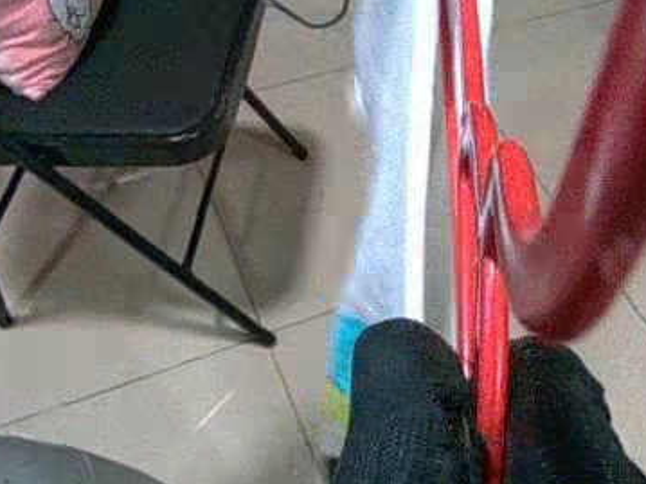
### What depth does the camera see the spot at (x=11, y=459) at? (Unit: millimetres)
420mm

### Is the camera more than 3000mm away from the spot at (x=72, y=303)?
no

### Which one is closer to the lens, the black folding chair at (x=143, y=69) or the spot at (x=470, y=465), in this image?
the spot at (x=470, y=465)

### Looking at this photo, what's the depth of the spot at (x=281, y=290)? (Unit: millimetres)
1185mm

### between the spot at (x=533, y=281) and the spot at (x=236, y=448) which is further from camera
the spot at (x=236, y=448)

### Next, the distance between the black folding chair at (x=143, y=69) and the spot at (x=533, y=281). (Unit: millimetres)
953mm

